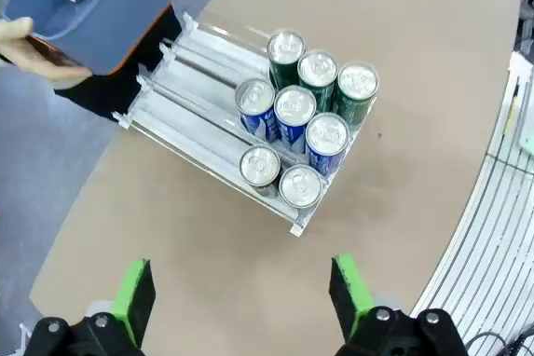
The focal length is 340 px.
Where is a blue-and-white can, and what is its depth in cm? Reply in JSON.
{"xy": [254, 93], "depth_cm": 41.6}
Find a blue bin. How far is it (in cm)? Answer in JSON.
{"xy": [97, 31], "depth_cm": 29.8}
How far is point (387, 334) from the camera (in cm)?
8.8
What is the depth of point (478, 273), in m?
0.543
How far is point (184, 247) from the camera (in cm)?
53.1
